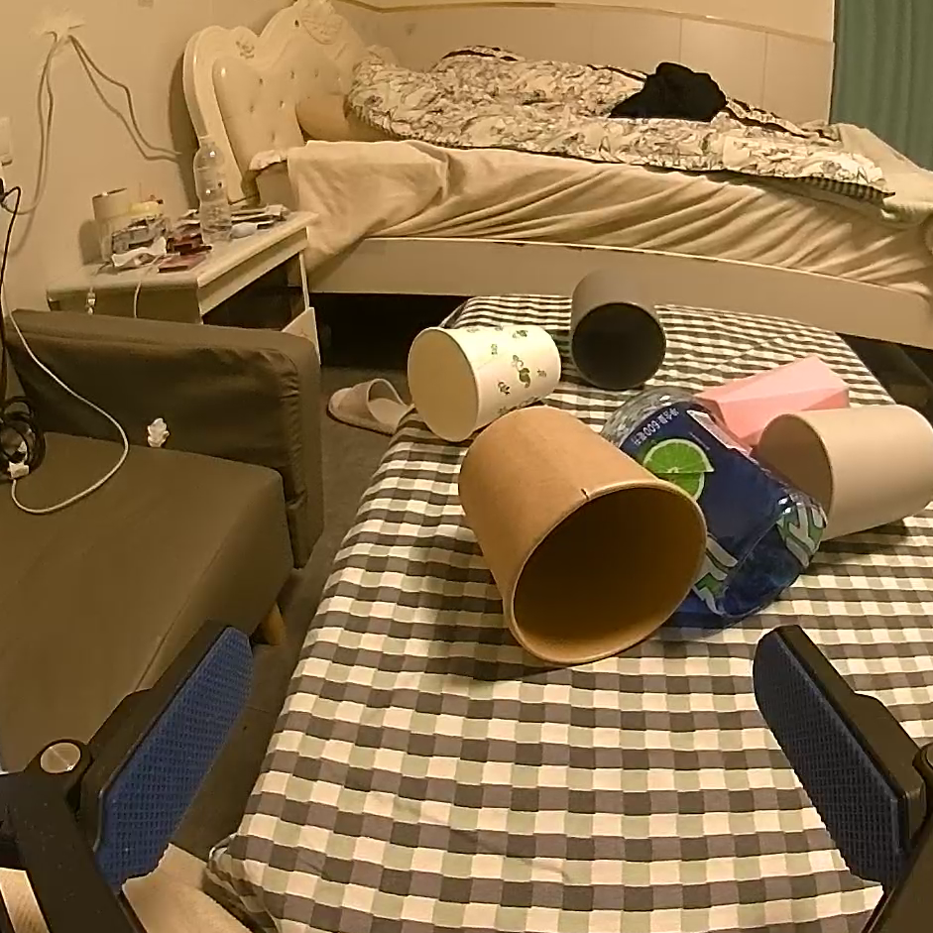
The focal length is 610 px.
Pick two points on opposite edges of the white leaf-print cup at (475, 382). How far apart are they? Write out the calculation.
Actual span ≈ 10.0 cm
Opposite edges: (408, 387), (560, 377)
Apparent span = √((560 − 408)² + (387 − 377)²) = 152 px
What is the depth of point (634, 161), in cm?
123.1
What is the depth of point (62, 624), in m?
0.478
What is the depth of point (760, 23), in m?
2.022
